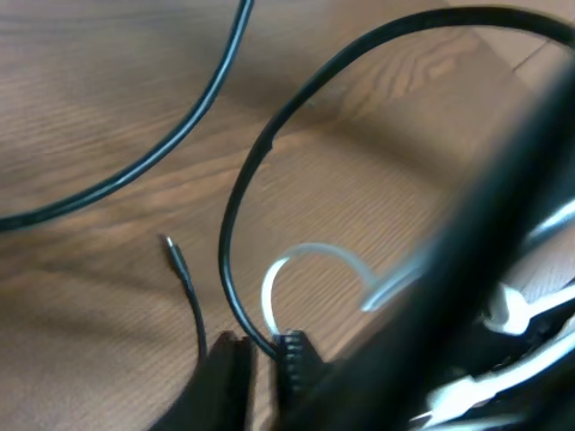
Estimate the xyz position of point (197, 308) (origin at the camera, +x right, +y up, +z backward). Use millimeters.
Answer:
(-66, -67, -277)

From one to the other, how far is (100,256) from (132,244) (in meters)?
0.02

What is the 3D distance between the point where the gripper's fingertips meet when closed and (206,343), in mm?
190

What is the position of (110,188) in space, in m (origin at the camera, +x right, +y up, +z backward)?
(-0.134, 0.020, -0.287)

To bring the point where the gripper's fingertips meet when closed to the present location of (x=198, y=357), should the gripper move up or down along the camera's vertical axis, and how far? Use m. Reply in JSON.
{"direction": "down", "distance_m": 0.063}

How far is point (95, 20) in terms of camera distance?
35.8 cm

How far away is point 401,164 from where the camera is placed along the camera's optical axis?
472 mm

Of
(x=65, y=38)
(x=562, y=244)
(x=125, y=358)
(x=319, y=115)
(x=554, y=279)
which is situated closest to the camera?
(x=125, y=358)

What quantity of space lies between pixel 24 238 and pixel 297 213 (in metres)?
0.22

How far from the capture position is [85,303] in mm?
244

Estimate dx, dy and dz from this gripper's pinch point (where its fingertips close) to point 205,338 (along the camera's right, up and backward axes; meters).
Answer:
(-0.051, -0.052, -0.175)

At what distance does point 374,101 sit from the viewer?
1.673 feet

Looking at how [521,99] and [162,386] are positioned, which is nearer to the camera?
[162,386]

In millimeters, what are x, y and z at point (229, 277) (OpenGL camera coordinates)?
(-45, -47, -297)

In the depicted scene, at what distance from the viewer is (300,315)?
31.4 centimetres

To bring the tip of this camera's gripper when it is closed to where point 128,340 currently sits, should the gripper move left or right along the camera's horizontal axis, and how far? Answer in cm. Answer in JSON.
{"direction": "left", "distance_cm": 9.7}

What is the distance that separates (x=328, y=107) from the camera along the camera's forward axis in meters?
0.46

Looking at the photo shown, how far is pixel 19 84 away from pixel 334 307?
1.024 feet

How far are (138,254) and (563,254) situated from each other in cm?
55.1

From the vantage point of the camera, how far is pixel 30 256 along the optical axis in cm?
24.1

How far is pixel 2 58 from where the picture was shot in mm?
295

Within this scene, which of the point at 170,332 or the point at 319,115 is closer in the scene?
the point at 170,332

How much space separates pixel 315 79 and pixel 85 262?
0.34 metres

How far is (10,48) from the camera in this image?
0.30 meters

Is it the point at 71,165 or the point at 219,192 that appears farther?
the point at 219,192

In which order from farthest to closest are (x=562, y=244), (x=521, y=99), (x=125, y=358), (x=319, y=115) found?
1. (x=521, y=99)
2. (x=562, y=244)
3. (x=319, y=115)
4. (x=125, y=358)

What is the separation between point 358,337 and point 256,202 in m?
0.14
